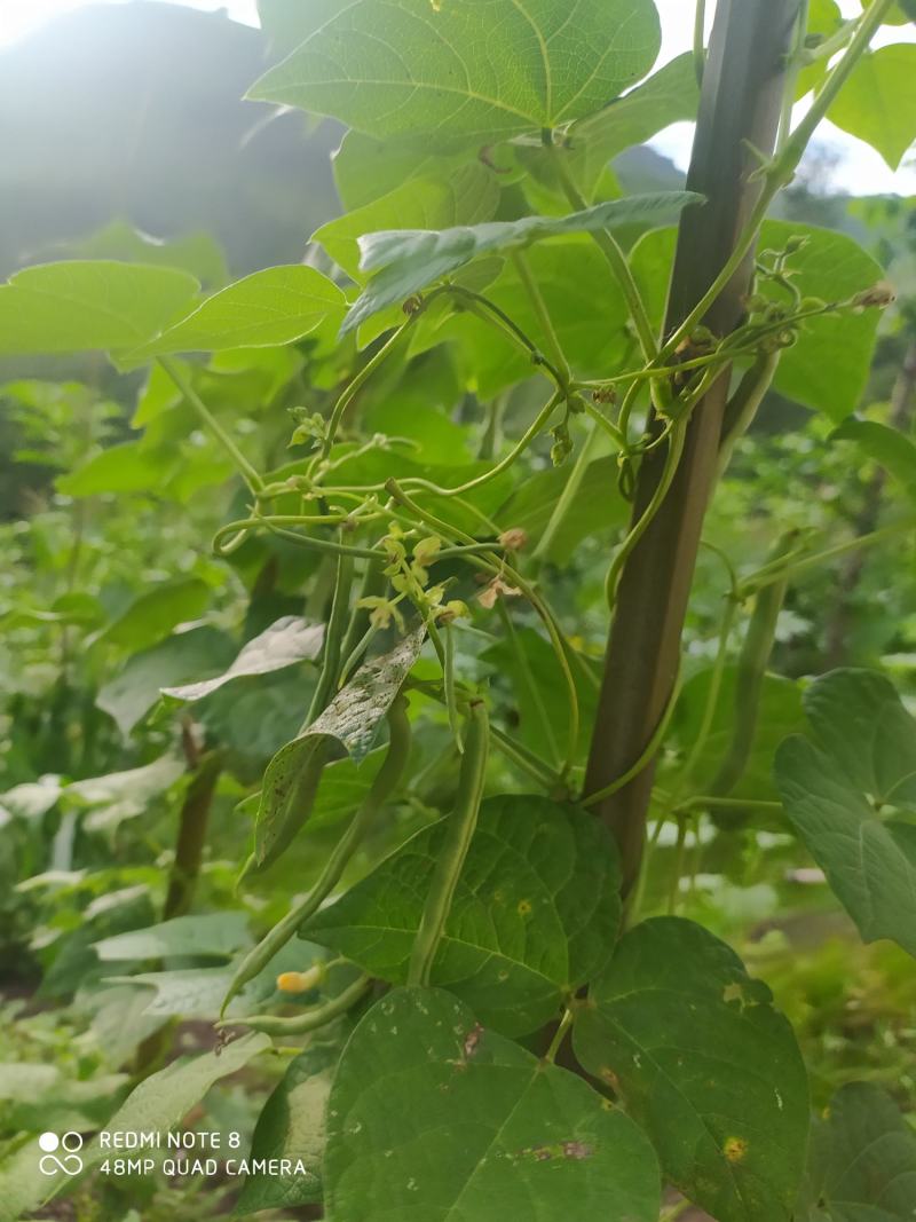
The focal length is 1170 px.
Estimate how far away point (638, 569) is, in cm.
43.0
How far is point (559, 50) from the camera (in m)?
0.373
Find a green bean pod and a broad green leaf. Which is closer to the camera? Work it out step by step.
Green bean pod: pixel (337, 854), depth ≈ 39.6 cm
Broad green leaf: pixel (471, 242), depth ≈ 31.1 cm
Comparison: 31.1 < 39.6
Closer: broad green leaf
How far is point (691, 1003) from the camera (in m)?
0.384
